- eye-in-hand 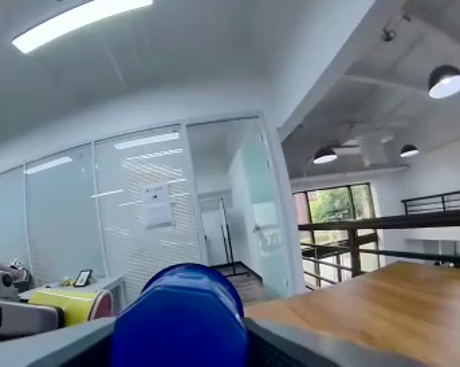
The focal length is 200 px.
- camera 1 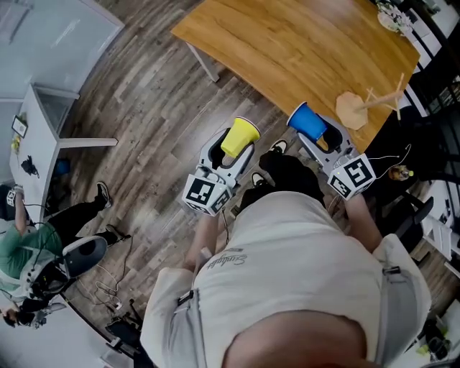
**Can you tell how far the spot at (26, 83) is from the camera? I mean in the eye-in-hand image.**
Roughly 1.97 m from the viewpoint.

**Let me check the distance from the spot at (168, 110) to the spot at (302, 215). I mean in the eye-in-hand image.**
5.57 m

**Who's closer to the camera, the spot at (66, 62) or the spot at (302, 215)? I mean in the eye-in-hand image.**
That would be the spot at (66, 62).

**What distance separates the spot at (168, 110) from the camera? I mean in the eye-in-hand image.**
I'd say 2.40 m.

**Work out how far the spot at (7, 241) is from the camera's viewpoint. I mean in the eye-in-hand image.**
I'd estimate 1.61 m.

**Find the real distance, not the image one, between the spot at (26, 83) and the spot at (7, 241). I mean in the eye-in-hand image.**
About 2.32 m apart.

